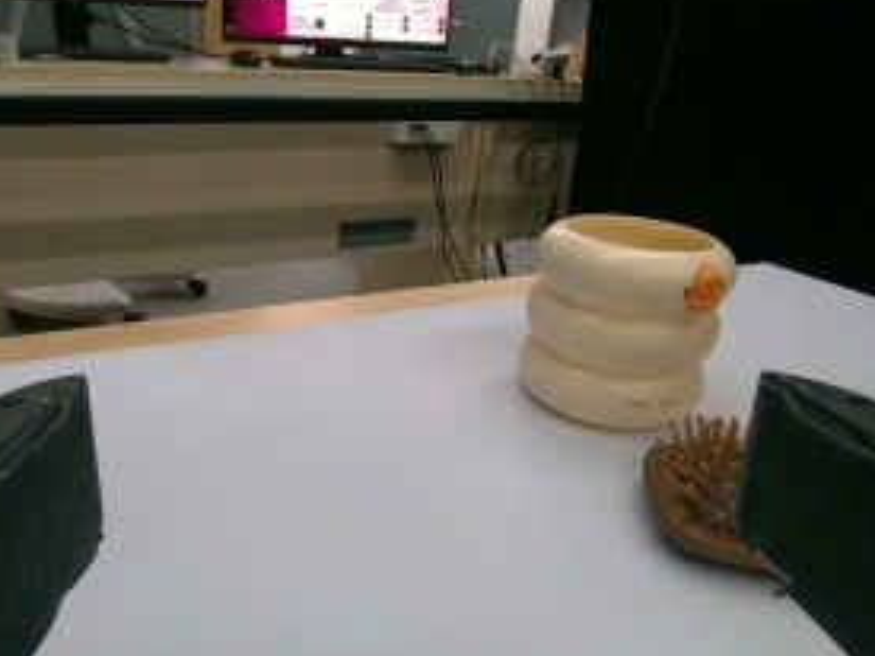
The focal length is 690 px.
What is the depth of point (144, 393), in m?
0.39
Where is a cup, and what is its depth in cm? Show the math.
Pixel: (615, 320)
Edges: (530, 305), (717, 340)
Size in pixels = sqrt((717 - 530)**2 + (340 - 305)**2) = 190 px
Physical size ~ 9.8 cm
Distance from the camera = focal length * physical size / size in pixels = 690 * 9.8 / 190 = 35.6 cm
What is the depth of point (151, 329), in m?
0.53
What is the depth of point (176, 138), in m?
1.40
